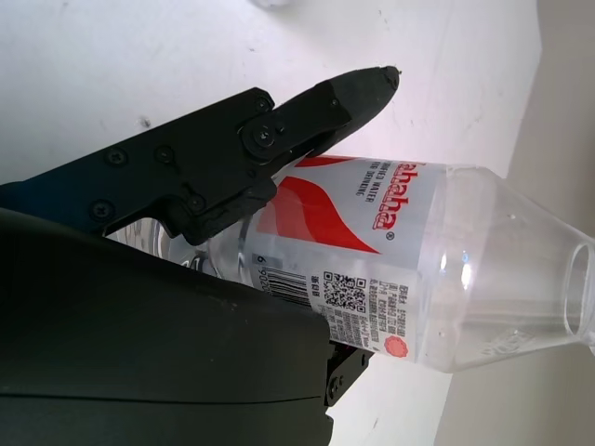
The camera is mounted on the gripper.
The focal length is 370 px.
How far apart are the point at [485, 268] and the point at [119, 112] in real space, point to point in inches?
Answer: 5.5
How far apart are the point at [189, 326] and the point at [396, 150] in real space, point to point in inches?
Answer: 11.3
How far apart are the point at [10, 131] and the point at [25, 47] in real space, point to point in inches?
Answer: 1.1
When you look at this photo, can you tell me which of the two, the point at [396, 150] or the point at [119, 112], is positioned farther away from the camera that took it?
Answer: point at [396, 150]
